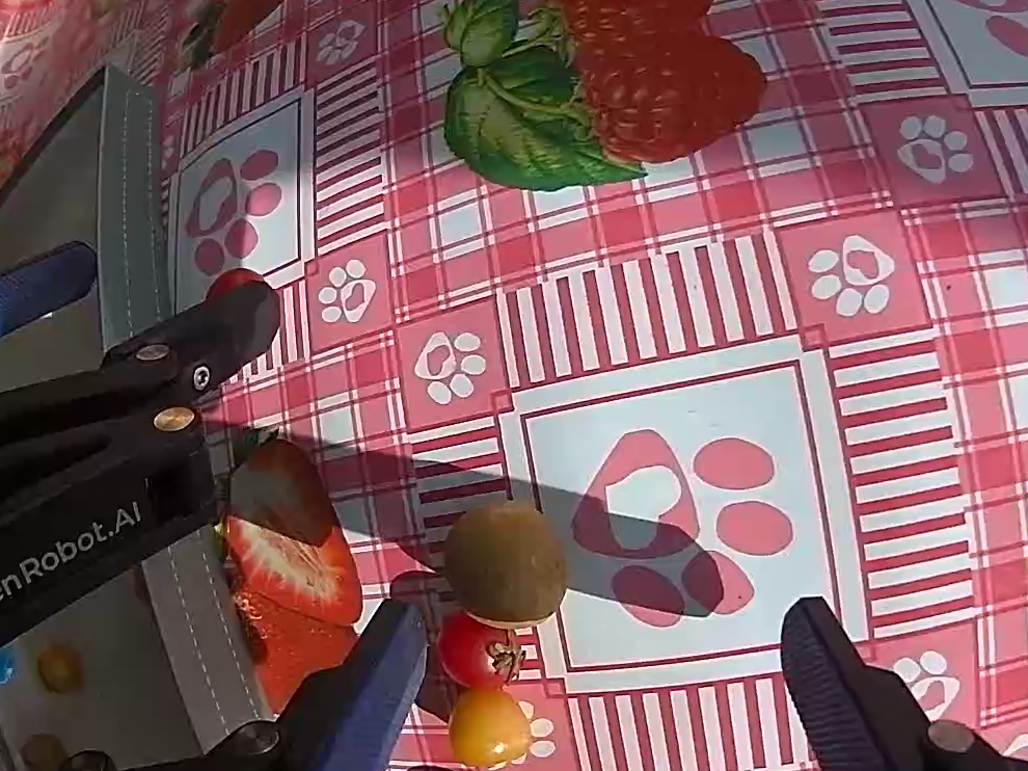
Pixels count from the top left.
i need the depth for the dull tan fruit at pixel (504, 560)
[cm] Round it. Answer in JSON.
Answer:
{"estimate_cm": 13}
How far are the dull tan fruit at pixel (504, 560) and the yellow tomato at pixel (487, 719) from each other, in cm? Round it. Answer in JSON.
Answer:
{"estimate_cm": 4}
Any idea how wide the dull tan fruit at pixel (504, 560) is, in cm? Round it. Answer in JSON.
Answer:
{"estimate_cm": 3}
